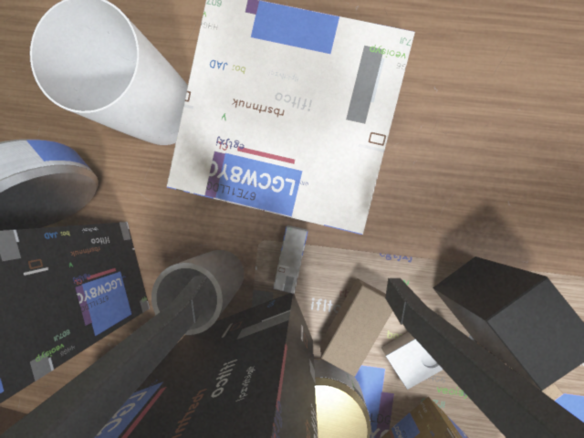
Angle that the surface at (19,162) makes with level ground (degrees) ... 44
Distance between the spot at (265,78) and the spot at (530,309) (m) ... 0.252
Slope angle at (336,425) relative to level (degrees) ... 0
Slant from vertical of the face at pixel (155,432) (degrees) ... 0
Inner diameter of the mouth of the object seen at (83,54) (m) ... 0.070
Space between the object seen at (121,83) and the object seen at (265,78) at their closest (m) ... 0.005
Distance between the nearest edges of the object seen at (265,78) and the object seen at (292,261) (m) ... 0.009
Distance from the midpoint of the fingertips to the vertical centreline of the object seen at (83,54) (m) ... 0.195
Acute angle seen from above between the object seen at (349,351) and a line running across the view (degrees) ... 62
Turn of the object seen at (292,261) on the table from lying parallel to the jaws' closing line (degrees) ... 78
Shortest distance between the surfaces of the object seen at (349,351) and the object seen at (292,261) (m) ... 0.048
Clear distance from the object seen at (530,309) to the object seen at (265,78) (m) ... 0.091
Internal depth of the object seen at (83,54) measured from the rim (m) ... 0.082
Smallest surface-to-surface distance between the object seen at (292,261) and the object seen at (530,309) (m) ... 0.127
